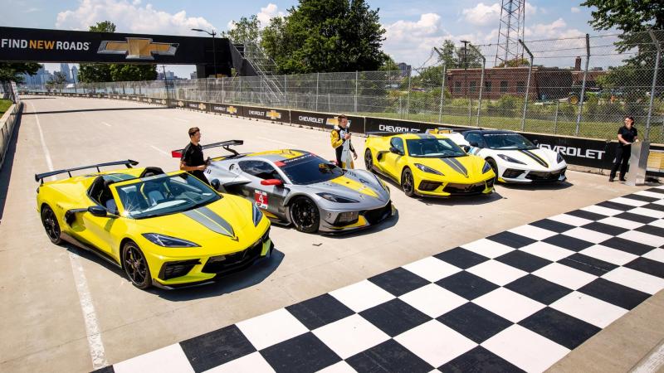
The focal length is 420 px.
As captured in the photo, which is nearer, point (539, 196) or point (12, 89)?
point (539, 196)

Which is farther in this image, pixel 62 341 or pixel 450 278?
pixel 450 278

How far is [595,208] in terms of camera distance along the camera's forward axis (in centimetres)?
814

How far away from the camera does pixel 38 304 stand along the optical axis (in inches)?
186

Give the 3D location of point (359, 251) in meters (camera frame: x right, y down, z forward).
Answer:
(0.40, 0.94, 6.07)

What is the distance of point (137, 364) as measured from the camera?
3658mm

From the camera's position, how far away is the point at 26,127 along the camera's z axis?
25.3 meters

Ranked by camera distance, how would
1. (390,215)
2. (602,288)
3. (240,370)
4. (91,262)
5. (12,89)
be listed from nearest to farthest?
(240,370) → (602,288) → (91,262) → (390,215) → (12,89)

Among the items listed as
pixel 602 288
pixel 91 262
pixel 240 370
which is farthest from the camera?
pixel 91 262

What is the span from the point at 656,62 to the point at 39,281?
46.0ft

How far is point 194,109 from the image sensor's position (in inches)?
1608

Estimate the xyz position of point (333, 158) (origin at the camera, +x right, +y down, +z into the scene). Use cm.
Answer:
(4, -91, 1376)

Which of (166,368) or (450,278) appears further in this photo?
(450,278)

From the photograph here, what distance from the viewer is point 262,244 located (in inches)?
209

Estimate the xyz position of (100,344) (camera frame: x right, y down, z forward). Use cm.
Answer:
(-219, 150, 397)

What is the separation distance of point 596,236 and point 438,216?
2.47m

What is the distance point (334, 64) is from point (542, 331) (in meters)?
41.6

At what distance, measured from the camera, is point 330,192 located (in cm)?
659

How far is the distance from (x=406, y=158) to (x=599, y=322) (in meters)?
5.37

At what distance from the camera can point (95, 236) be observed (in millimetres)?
5430

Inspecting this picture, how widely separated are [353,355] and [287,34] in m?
59.6

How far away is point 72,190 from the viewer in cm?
613

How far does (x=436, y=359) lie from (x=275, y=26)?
234 feet
